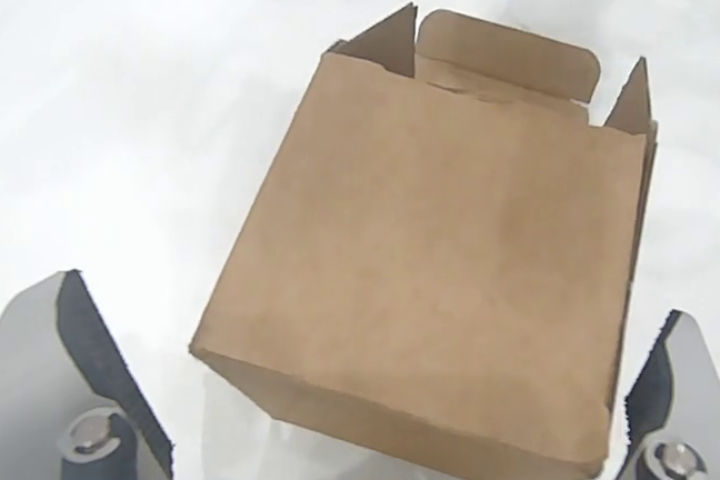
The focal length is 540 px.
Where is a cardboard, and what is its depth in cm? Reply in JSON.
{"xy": [421, 290], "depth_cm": 10.9}
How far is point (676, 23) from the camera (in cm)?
24.7
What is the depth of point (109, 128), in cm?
21.9
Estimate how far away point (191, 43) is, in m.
0.238
